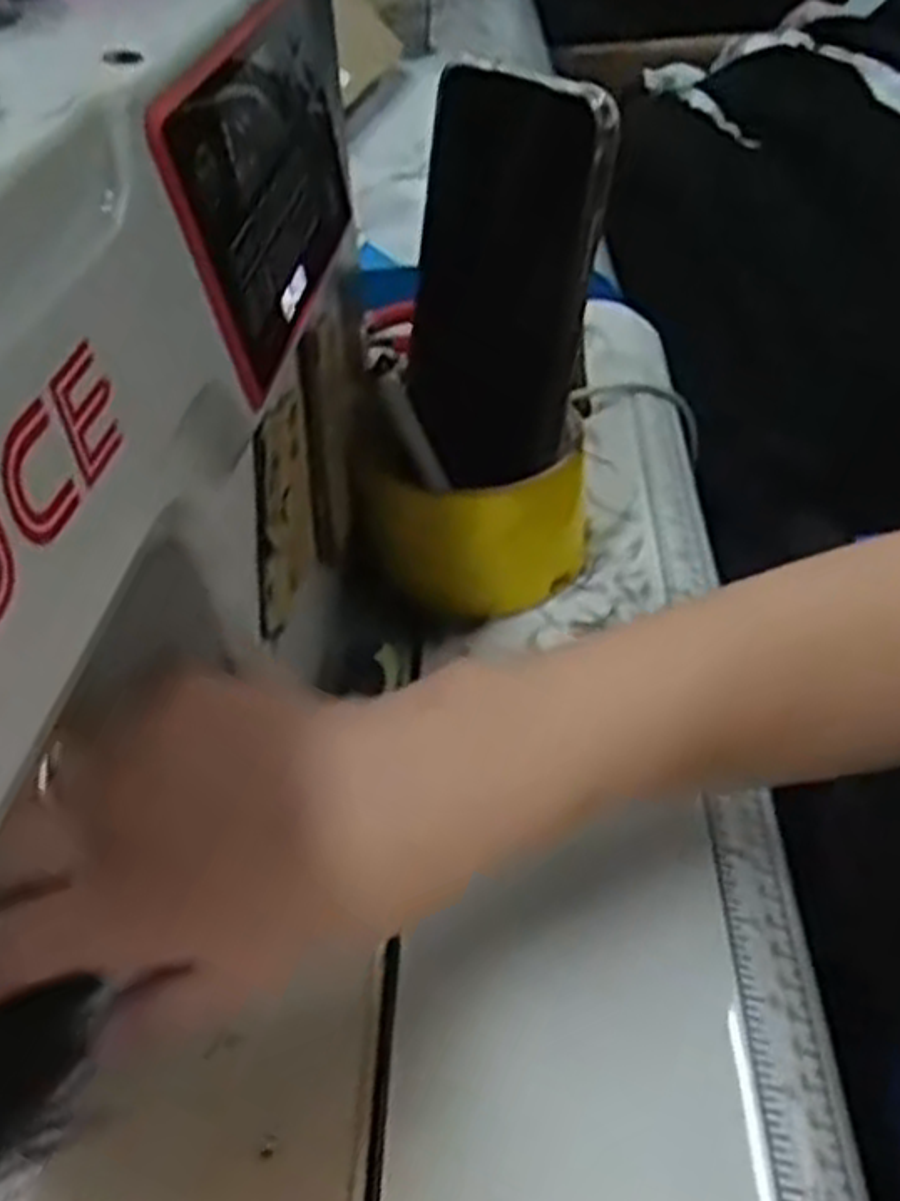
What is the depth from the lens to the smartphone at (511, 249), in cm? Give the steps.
Edge pixels: (533, 75), (475, 489)
Real size parallel to the image plane ≈ 15.1 cm
Size in pixels = √((533 − 475)² + (489 − 75)²) = 418 px
Focal length ≈ 1170 px
Depth = focal length × real size / size in pixels = 1170 × 15.1 / 418 = 42.3 cm
